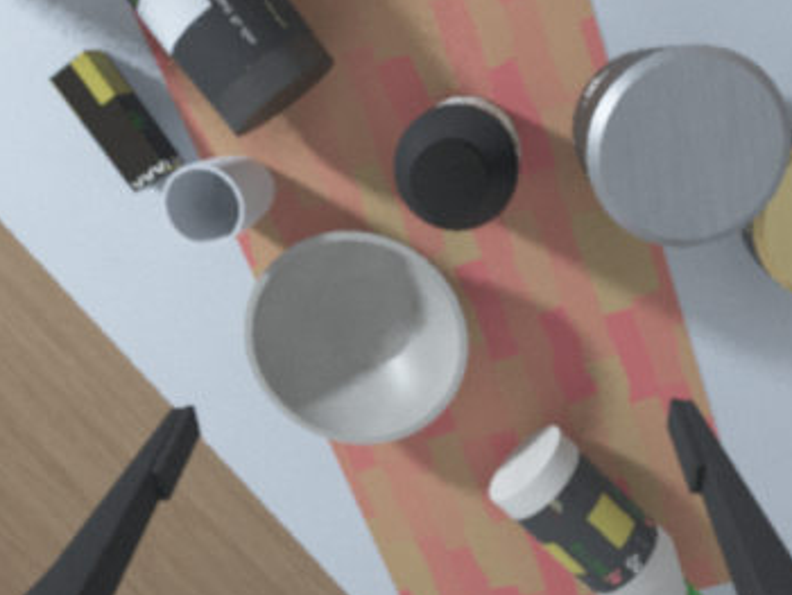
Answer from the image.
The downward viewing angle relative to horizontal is 71°.
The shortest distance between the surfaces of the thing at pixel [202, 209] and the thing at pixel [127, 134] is 0.014 meters.
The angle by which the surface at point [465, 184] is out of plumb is 90°.
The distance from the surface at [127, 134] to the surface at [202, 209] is 0.051 meters.
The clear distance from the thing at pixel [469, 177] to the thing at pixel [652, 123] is 0.026 meters.
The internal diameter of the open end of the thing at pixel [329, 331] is 0.107 meters.
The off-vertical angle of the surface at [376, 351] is 89°.
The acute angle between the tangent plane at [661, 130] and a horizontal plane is 0°.
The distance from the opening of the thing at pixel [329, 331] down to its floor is 0.035 meters.
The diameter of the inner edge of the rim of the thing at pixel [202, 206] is 0.035 meters.
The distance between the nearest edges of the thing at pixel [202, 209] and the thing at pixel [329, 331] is 0.020 meters.
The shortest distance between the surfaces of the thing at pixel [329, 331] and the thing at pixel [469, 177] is 0.024 meters.
